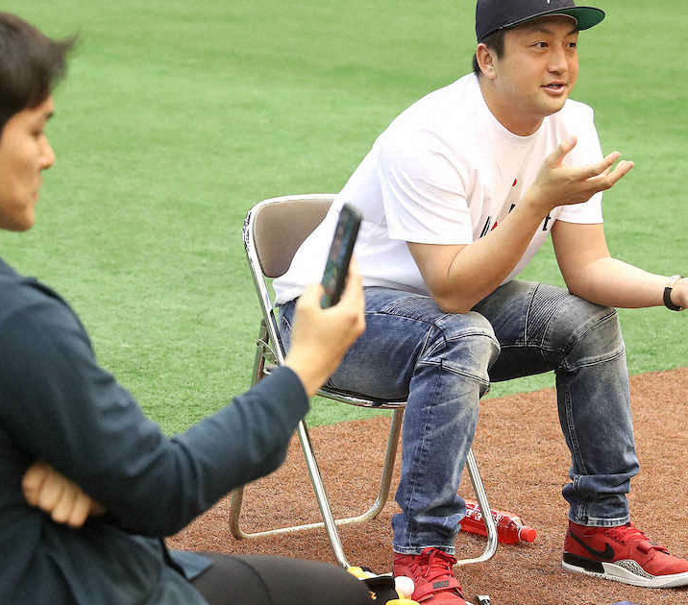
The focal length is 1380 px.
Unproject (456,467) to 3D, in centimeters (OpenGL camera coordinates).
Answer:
(27, -40, -332)

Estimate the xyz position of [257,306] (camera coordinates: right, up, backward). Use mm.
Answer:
(-376, -19, -5948)

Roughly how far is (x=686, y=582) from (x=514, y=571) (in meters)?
0.44

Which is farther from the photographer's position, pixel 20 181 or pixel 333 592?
pixel 333 592

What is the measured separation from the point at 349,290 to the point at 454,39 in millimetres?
12463

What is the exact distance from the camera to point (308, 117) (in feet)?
32.9

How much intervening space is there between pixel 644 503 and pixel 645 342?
5.33ft

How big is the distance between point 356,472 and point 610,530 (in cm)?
97

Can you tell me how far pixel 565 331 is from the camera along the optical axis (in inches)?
139

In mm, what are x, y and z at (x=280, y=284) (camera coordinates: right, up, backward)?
(-171, 48, -3689)

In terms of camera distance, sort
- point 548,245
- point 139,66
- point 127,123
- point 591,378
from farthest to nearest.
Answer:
1. point 139,66
2. point 127,123
3. point 548,245
4. point 591,378

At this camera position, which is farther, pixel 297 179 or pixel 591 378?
pixel 297 179

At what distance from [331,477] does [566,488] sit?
85 cm

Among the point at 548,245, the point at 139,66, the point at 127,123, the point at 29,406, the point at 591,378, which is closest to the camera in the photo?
the point at 29,406

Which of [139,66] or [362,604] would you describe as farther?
[139,66]

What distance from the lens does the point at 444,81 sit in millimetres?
11587

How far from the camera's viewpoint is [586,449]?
142 inches

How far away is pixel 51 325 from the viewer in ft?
5.53

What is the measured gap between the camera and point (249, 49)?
1315 cm

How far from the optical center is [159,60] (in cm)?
1238

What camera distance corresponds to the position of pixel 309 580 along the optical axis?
2.23 metres

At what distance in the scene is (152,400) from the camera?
4.75 m

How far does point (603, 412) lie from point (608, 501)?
26cm
